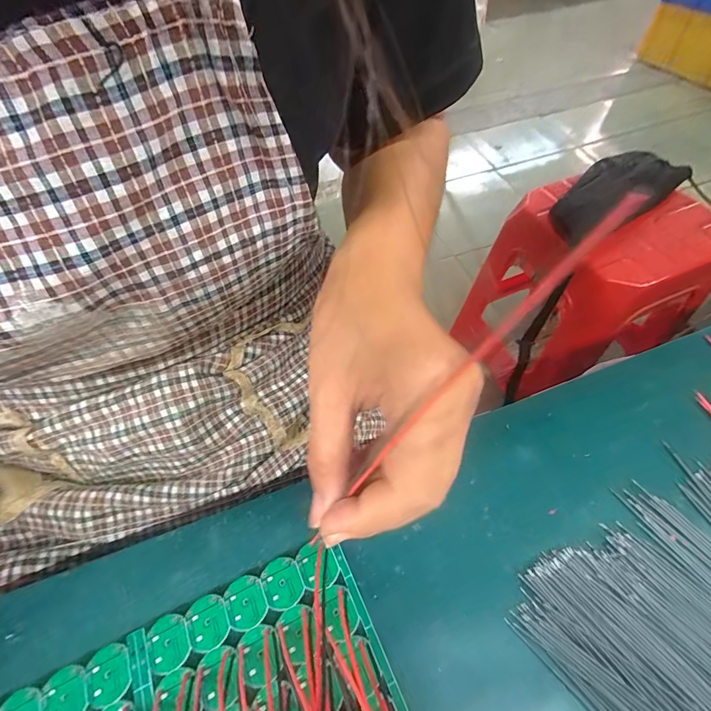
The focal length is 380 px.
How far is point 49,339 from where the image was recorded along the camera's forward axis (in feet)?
0.540

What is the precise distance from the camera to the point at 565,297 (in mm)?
690

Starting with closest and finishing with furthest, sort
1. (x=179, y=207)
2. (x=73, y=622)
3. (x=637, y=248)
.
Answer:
(x=179, y=207) < (x=73, y=622) < (x=637, y=248)

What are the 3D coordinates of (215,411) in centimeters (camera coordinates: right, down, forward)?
(-10.0, 4.0, 26.8)

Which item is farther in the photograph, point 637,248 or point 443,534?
point 637,248

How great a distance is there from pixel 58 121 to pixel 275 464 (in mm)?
236

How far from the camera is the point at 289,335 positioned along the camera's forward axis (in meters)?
0.292

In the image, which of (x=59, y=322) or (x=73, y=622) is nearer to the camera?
(x=59, y=322)

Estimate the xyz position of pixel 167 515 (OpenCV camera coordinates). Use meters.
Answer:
(-0.138, 0.117, 0.275)

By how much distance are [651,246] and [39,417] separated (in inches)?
33.76

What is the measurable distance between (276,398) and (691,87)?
256.8cm

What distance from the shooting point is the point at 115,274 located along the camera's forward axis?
0.155m

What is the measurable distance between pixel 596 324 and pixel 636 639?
2.374 ft

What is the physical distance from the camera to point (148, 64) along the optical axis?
0.427 ft

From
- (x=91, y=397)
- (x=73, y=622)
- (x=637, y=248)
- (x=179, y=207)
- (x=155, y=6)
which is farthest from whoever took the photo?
(x=637, y=248)

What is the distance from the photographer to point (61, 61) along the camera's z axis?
11.9 centimetres

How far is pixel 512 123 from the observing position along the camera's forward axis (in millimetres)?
1820

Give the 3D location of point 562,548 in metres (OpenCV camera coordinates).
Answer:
(0.105, 0.098, 0.192)

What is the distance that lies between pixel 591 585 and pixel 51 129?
28.5 cm

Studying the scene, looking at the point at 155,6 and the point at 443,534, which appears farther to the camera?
the point at 443,534

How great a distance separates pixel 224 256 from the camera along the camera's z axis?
0.585ft

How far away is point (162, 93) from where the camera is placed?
0.136m

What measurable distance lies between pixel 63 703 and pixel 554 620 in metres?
0.220
